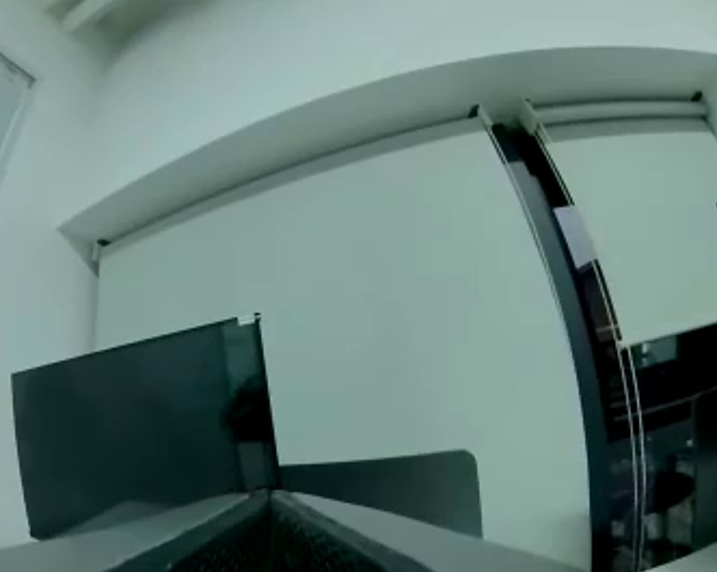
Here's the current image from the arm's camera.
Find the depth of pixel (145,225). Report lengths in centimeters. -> 92.3 cm
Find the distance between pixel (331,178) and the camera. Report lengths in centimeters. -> 83.8 cm
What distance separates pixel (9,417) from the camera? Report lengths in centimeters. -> 49.2 cm
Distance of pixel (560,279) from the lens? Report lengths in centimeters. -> 69.5 cm
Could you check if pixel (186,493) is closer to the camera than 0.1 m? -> no
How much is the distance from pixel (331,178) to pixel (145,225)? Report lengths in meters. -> 0.624 m
